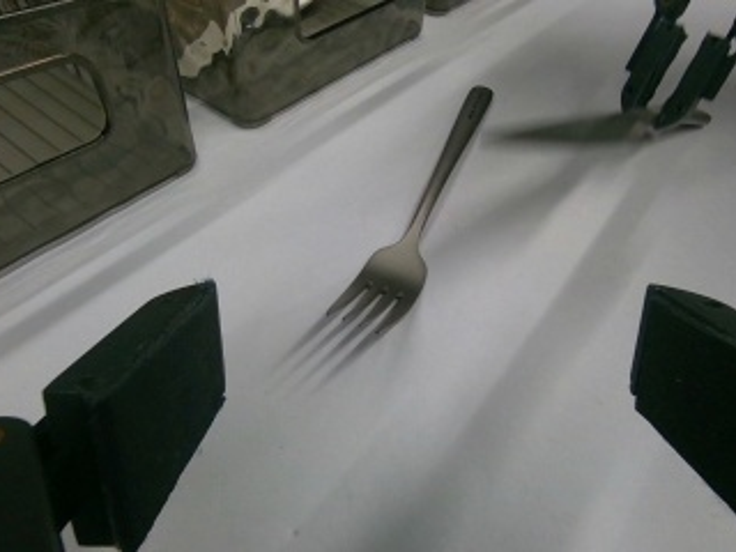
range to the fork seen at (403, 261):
19.5cm.
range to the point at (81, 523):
6.8cm.
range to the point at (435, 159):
23.7cm.
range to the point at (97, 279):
18.1cm.
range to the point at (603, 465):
14.7cm.
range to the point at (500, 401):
15.9cm.
